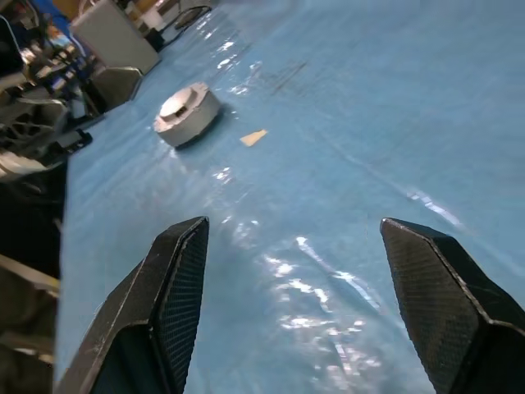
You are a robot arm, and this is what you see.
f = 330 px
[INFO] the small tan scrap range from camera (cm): 33.5
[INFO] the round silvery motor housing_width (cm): 8.0
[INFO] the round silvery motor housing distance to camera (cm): 37.1
